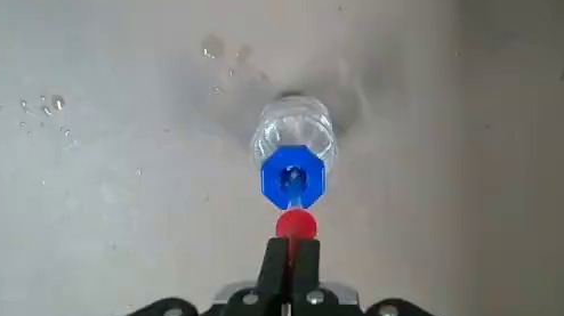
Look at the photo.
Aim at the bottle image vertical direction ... up
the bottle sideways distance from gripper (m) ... left 0.007
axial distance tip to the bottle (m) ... 0.111
